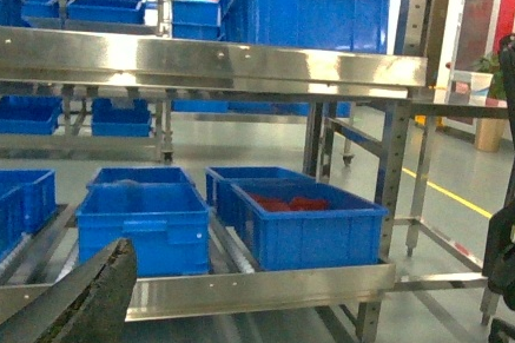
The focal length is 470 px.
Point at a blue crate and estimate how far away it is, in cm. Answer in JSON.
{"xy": [160, 249], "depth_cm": 117.3}
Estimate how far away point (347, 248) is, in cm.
127.2
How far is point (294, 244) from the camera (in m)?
1.23
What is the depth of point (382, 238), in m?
1.35
